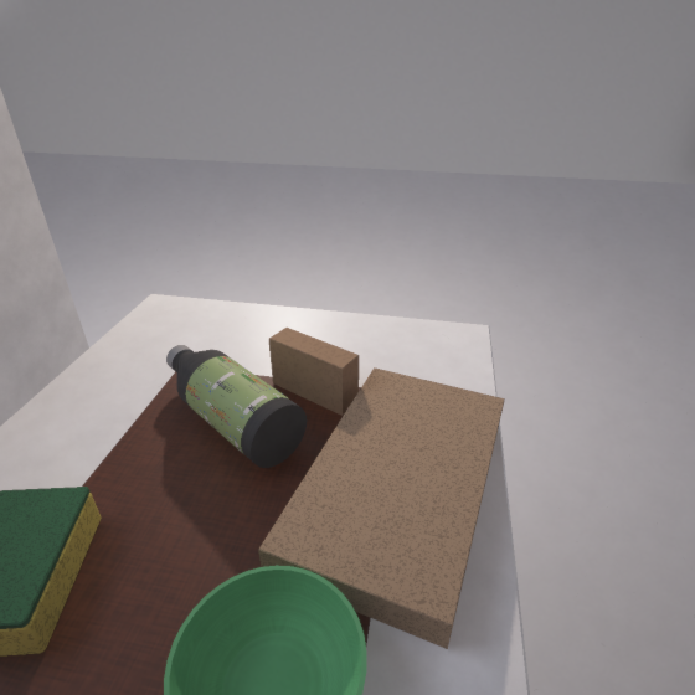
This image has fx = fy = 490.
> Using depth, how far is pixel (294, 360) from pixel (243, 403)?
3.9 inches
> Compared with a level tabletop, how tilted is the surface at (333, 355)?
1°
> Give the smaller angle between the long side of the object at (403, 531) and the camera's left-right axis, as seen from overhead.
68°
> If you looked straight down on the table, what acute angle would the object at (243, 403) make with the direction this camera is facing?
45°
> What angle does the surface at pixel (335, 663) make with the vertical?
47°
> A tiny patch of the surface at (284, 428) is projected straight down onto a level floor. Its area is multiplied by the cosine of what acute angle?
90°
